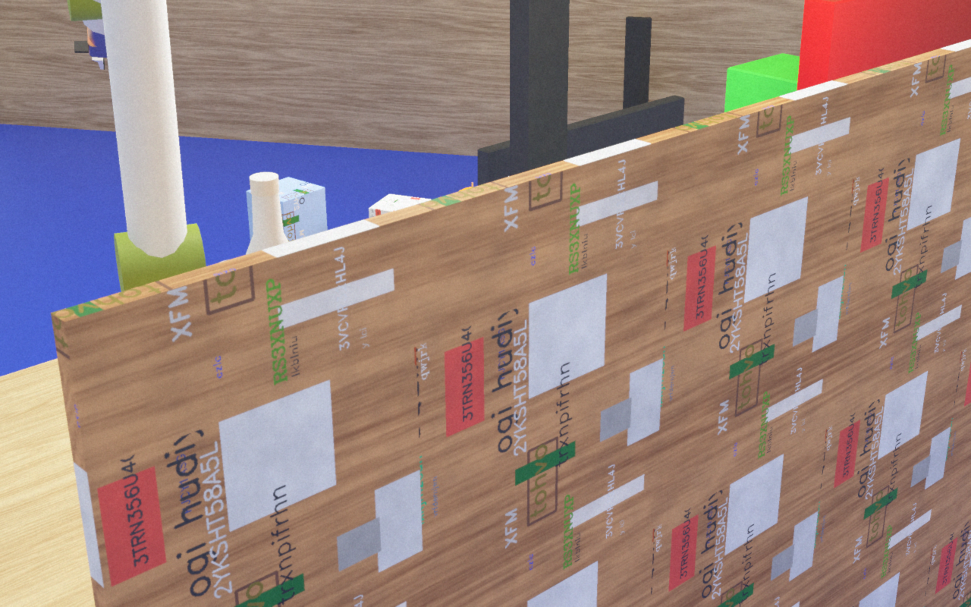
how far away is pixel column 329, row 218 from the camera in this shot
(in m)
4.07 m
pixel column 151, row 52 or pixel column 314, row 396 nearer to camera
pixel column 314, row 396
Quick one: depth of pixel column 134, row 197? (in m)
1.45 m
